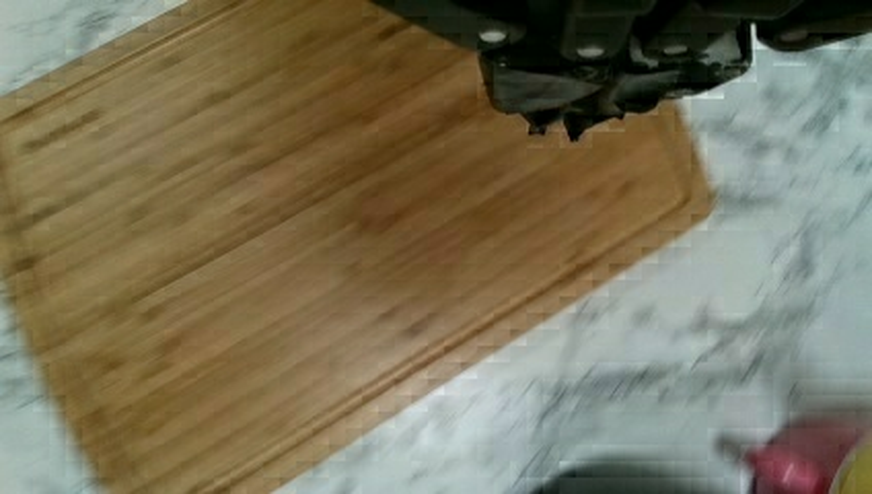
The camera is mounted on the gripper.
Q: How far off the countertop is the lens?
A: 40.3 cm
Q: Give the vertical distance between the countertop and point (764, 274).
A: 0.0 cm
